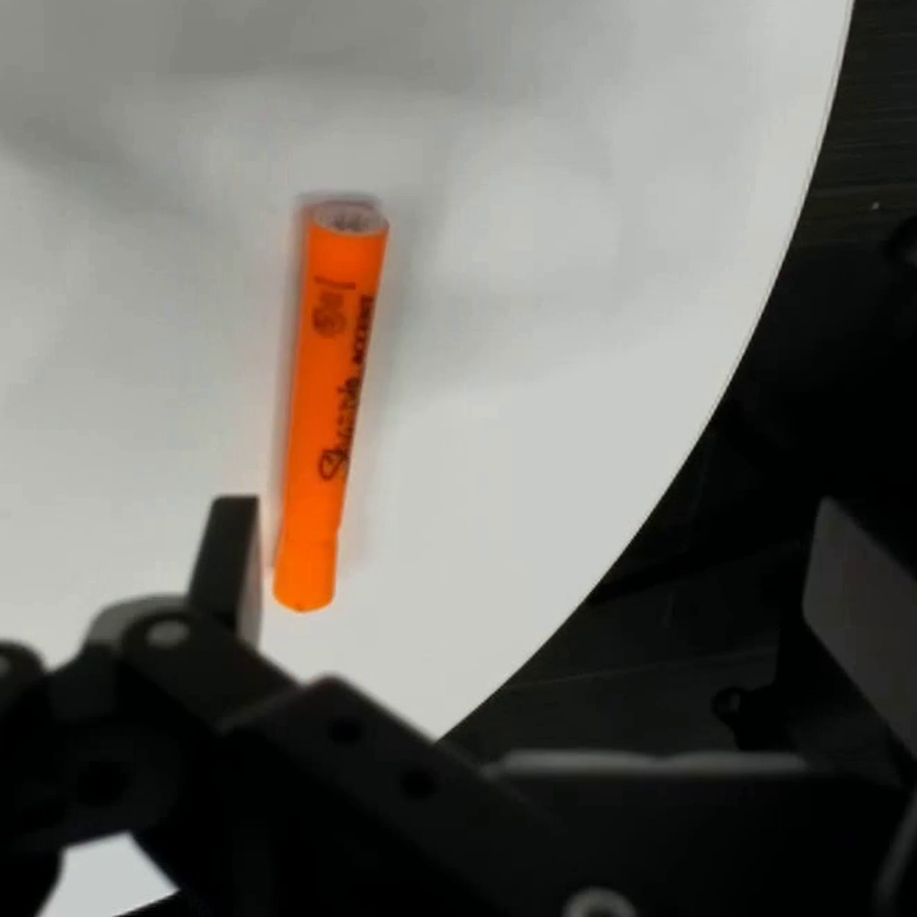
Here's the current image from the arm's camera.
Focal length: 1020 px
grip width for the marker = 1.7 centimetres
